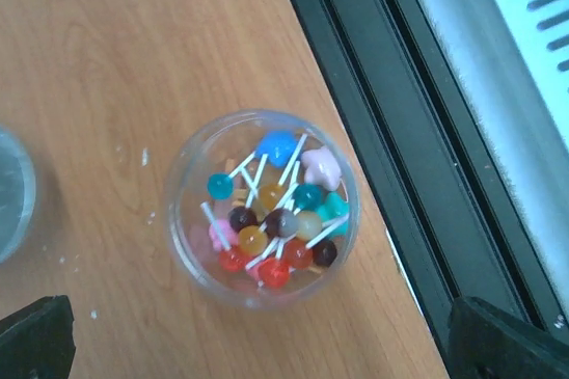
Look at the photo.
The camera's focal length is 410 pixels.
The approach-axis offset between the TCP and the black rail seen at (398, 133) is 13 cm.
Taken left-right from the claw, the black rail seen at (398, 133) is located 7 cm right.
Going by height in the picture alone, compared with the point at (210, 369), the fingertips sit higher.
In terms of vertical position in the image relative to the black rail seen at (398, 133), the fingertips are further down.
